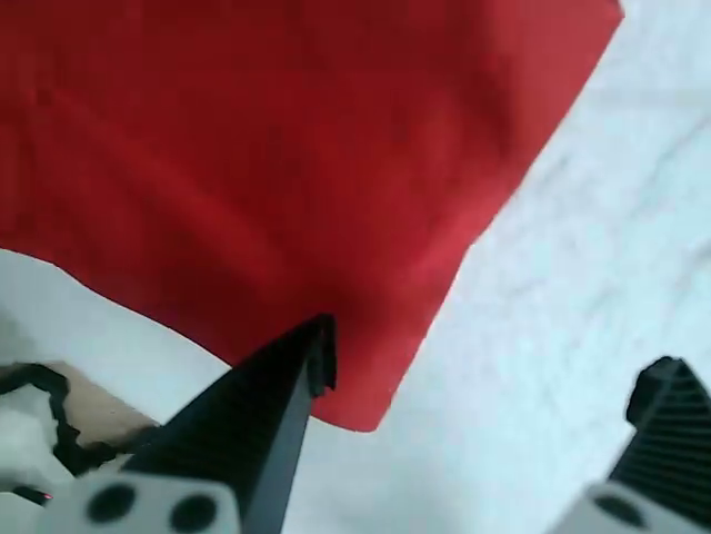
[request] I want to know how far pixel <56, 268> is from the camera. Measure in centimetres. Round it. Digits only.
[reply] 19
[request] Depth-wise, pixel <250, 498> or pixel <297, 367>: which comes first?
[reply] pixel <250, 498>
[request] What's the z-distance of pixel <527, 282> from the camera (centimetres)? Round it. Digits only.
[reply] 19
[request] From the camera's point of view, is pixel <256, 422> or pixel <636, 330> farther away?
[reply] pixel <636, 330>
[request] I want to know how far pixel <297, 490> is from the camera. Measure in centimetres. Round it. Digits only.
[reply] 23
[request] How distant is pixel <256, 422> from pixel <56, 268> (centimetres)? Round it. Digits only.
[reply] 14
